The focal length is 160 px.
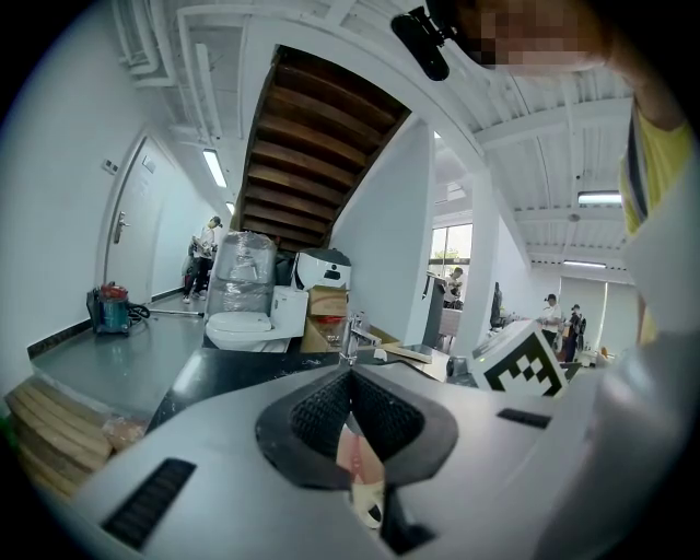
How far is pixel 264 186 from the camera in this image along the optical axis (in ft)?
5.569

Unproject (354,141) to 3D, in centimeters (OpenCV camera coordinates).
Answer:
(4.8, -143.7, 139.7)

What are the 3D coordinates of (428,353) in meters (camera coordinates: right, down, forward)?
(0.388, 0.362, 0.740)

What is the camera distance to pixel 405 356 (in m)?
0.678

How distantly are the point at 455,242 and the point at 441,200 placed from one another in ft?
6.506

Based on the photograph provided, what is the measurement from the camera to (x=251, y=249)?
128.1cm

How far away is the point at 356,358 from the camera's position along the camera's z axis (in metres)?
0.591

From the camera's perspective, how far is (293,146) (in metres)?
1.368

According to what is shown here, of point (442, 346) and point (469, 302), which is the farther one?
point (442, 346)

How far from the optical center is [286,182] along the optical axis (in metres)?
1.626

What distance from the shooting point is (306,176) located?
1.693 m

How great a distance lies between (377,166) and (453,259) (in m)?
6.338

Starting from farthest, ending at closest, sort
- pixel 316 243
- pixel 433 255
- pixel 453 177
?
1. pixel 433 255
2. pixel 453 177
3. pixel 316 243

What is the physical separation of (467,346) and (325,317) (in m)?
1.419

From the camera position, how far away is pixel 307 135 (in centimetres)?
125.0

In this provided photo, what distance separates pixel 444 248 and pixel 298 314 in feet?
24.986

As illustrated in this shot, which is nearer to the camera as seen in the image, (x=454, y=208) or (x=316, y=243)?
(x=316, y=243)
